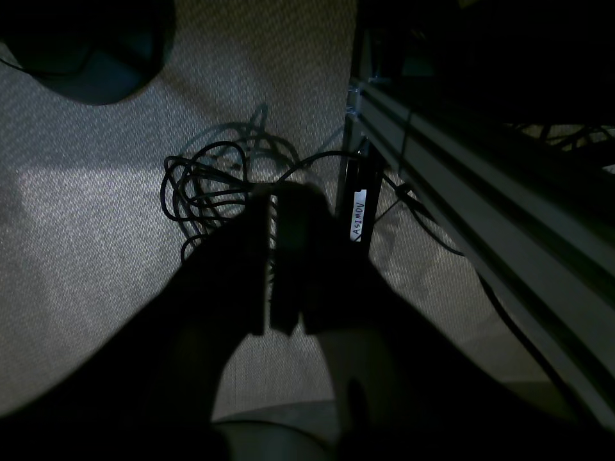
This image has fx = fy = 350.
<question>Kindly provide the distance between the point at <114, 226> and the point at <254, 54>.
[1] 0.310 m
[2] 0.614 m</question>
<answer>[1] 0.310 m</answer>
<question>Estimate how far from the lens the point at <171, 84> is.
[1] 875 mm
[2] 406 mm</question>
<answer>[2] 406 mm</answer>
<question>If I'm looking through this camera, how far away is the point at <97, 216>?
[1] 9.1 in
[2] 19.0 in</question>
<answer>[2] 19.0 in</answer>
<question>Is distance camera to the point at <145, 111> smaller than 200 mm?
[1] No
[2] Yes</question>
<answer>[1] No</answer>
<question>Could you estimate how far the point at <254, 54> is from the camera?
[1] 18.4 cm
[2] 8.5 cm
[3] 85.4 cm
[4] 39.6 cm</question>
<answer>[4] 39.6 cm</answer>
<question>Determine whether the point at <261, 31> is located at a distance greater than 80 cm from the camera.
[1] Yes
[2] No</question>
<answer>[2] No</answer>
